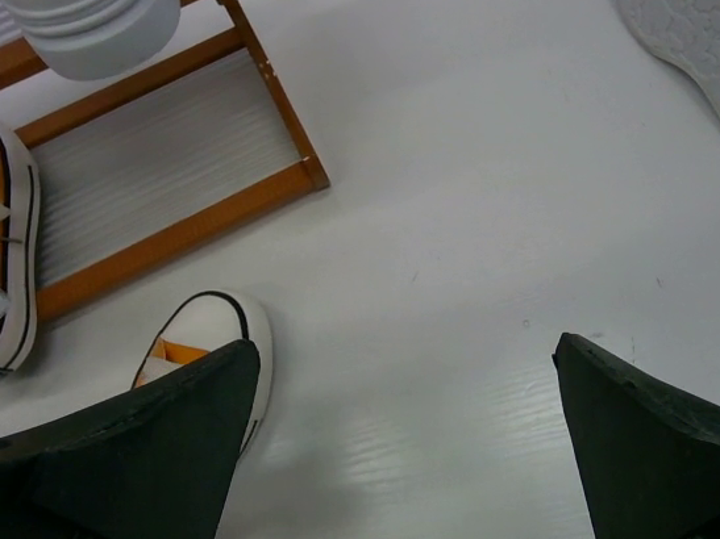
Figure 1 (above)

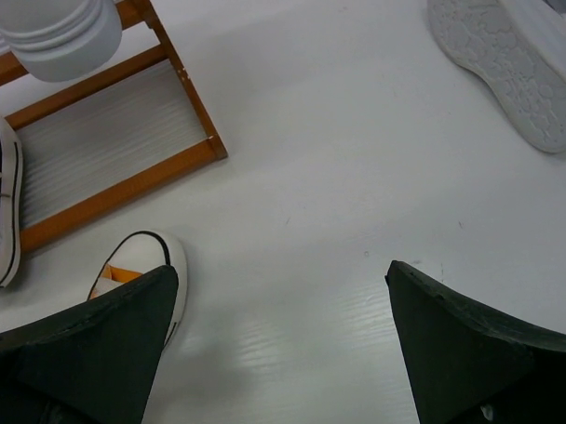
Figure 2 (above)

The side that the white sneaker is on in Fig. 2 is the left.
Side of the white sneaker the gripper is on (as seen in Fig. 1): right
